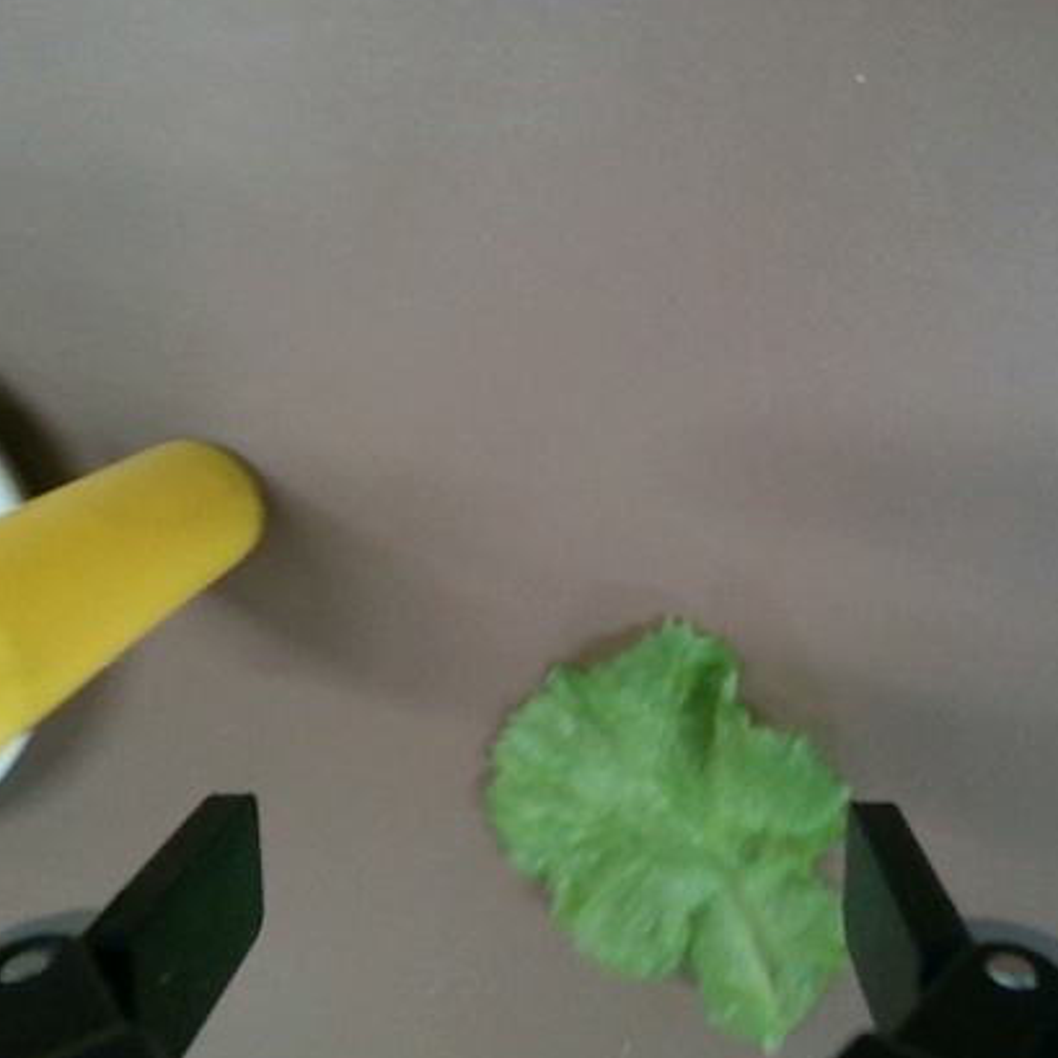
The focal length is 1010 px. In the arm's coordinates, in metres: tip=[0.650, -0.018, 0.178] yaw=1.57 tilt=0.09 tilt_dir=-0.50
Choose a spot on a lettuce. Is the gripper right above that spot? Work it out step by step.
Lettuce: pixel (676, 823)
Going straight down, the gripper lands at: (612, 532)
Gap right in the picture ≈ 0.021 m
Gap up in the picture ≈ -0.102 m
Picture right, in the arm's axes = (cos(yaw), sin(yaw)) = (cos(1.57), sin(1.57)) = (0.001, 1.000)
Picture up, in the arm's axes = (-sin(yaw), cos(yaw)) = (-1.000, 0.001)
Move = gap right × picture right + gap up × picture up = 0.021 × (0.001, 1.000) + (-0.102) × (-1.000, 0.001) = (0.102, 0.021) m
Goal = tip + move = (0.650, -0.018) + (0.102, 0.021) = (0.752, 0.003) m
Distance to move = √(0.102² + 0.021²) = 0.104 m
Lined up (within 0.02 m)? 0.104 ≥ 0.02, so no
